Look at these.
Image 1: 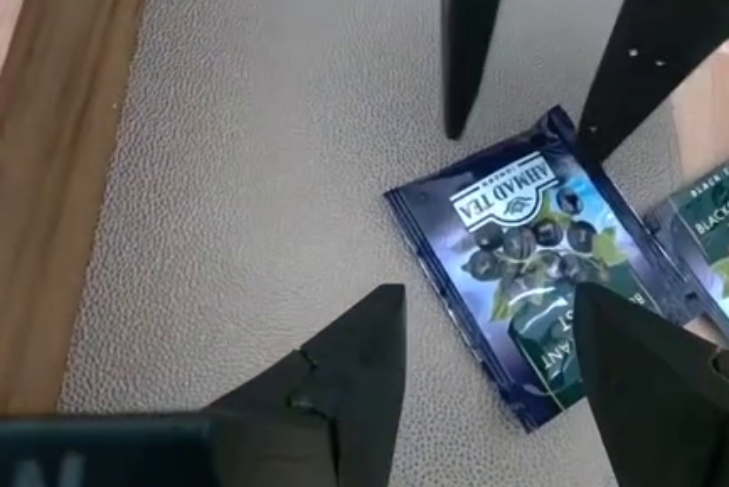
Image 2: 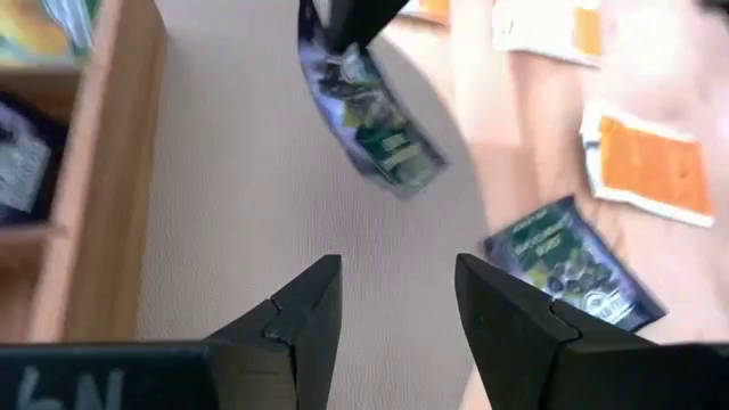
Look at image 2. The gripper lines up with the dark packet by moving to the right.
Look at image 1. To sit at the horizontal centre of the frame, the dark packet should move left.
